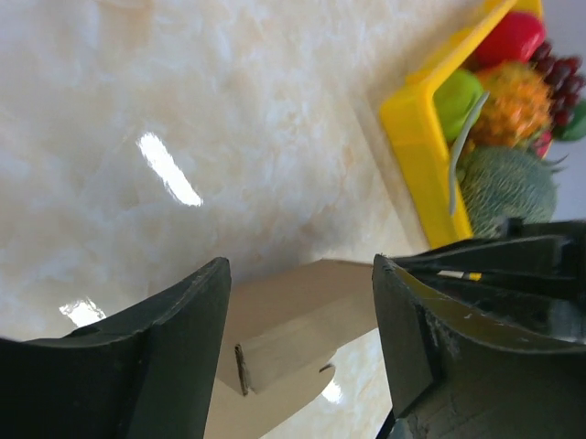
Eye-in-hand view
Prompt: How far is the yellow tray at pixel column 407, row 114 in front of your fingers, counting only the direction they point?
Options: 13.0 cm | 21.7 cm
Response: 21.7 cm

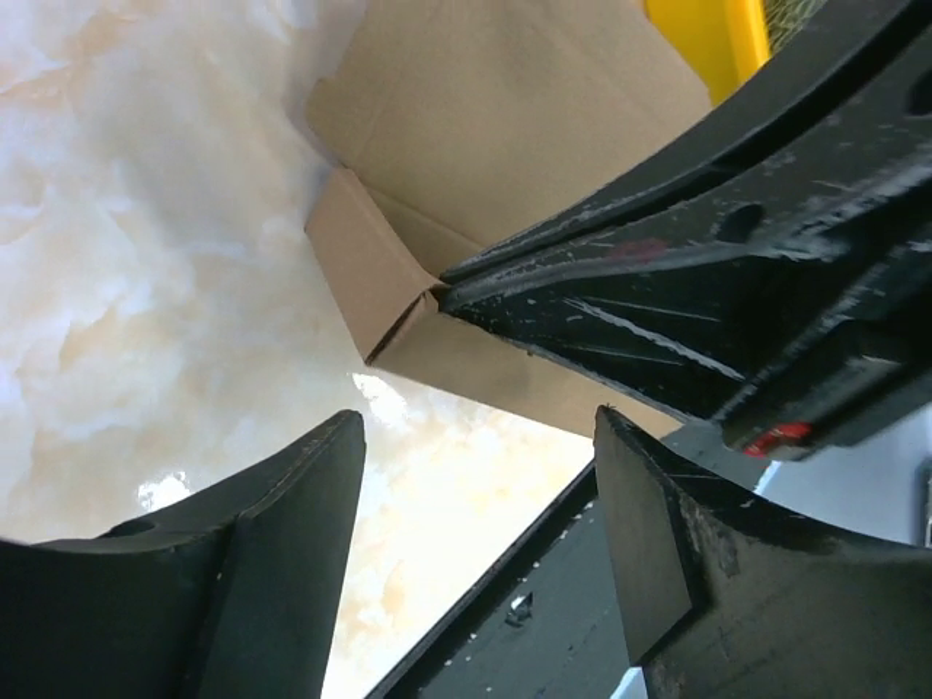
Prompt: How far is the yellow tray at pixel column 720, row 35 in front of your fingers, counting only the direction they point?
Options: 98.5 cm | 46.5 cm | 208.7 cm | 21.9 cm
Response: 21.9 cm

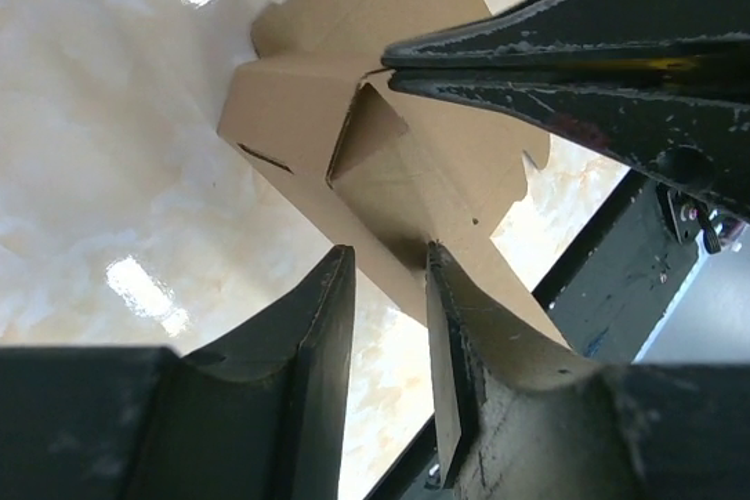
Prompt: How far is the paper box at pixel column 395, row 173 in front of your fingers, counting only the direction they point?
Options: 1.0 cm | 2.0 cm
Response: 1.0 cm

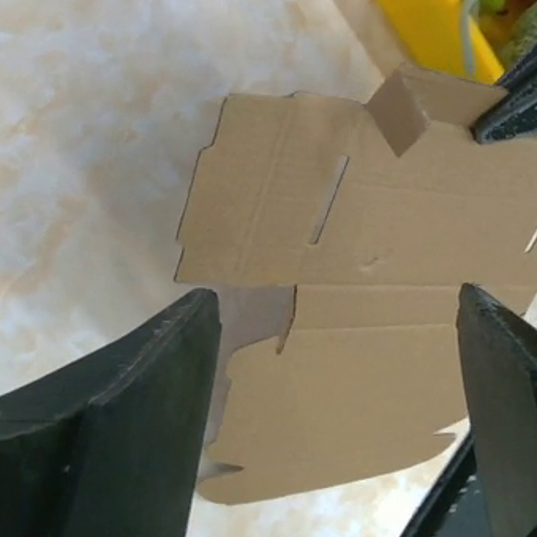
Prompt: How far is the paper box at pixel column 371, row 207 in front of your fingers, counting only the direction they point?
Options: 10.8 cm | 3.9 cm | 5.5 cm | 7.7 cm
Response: 7.7 cm

